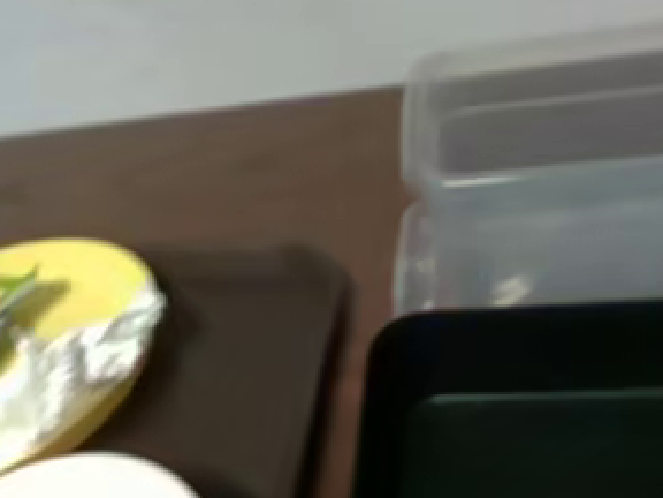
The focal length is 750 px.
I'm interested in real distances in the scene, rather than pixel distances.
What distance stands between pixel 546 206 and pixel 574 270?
0.113 ft

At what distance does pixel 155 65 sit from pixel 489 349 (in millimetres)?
416

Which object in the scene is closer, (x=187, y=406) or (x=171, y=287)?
(x=187, y=406)

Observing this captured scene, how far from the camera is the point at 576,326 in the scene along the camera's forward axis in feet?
0.979

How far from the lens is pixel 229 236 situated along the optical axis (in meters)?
0.459

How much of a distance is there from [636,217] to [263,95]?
35.9cm

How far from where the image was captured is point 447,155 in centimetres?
39.2

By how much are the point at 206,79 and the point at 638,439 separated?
44.8cm

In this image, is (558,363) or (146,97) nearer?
(558,363)

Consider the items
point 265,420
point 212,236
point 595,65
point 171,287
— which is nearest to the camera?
point 265,420

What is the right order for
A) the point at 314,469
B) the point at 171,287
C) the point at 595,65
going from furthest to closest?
the point at 171,287
the point at 595,65
the point at 314,469

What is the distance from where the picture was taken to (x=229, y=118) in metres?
0.604

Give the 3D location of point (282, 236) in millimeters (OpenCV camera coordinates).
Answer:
(-30, -8, 447)

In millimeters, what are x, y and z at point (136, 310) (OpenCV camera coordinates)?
(-91, 28, 351)

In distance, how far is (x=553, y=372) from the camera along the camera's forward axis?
0.311 meters

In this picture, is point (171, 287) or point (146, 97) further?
point (146, 97)

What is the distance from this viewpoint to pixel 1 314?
39.4cm

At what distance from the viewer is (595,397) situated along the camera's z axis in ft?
1.016

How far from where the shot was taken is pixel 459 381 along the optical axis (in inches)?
12.56

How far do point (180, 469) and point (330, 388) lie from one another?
0.074m

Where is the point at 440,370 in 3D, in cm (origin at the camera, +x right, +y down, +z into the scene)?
(4.6, 5.1, 31.8)

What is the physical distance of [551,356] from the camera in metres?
0.307

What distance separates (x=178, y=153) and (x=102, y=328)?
9.79 inches
